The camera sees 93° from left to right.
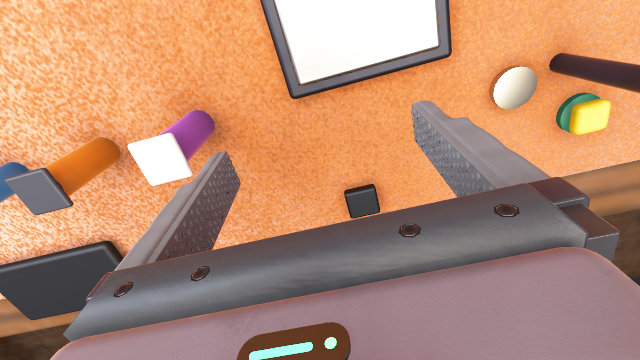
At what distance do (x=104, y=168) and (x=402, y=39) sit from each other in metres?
0.283

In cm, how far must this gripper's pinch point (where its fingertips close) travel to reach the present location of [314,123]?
10.7

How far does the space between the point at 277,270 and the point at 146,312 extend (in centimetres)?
3.0

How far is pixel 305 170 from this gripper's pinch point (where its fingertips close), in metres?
0.126

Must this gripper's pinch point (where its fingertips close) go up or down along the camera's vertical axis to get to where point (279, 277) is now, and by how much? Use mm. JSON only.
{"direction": "down", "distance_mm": 41}

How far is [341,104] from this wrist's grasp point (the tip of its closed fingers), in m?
0.107

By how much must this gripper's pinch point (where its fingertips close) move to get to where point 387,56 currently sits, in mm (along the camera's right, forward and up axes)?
(54, 61, 79)

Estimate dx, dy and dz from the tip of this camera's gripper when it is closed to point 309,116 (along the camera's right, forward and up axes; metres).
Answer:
(-0.010, 0.098, 0.038)

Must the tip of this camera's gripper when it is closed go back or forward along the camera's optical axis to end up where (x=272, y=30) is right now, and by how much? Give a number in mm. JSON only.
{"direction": "forward", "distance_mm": 56}

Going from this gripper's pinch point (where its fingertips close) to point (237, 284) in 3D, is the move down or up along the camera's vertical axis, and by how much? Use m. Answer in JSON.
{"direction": "down", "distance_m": 0.043}

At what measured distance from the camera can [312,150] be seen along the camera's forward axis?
299 mm

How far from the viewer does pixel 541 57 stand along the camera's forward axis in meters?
0.260

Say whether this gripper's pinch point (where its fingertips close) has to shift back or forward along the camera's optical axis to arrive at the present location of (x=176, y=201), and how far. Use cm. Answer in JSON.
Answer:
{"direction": "back", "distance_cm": 4.6}

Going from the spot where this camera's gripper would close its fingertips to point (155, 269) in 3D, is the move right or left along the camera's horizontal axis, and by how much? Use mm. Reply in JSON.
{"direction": "left", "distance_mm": 43}

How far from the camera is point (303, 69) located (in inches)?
9.85

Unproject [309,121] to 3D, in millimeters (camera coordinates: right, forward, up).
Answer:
(-10, 285, 55)

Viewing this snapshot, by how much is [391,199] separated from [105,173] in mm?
296

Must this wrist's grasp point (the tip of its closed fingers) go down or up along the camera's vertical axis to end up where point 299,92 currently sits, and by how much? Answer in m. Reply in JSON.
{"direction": "up", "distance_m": 0.055}

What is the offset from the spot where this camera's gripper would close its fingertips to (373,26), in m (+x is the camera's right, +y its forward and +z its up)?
(0.041, 0.051, 0.098)

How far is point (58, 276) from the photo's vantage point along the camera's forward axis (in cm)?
35.9
